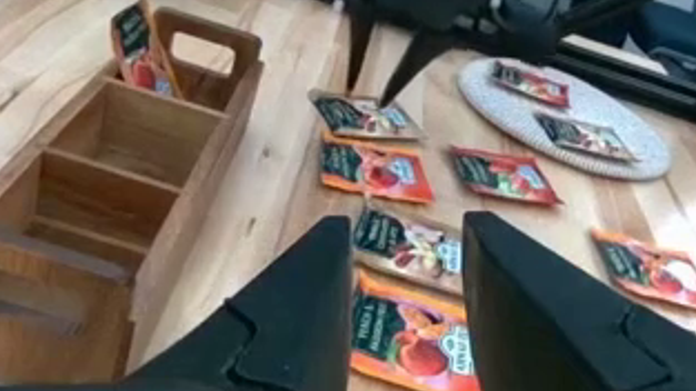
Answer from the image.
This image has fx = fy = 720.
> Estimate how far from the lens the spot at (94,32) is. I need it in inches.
21 inches
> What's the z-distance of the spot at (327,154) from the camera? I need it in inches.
19 inches
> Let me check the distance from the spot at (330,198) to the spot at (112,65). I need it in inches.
6 inches
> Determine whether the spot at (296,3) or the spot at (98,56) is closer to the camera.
the spot at (98,56)
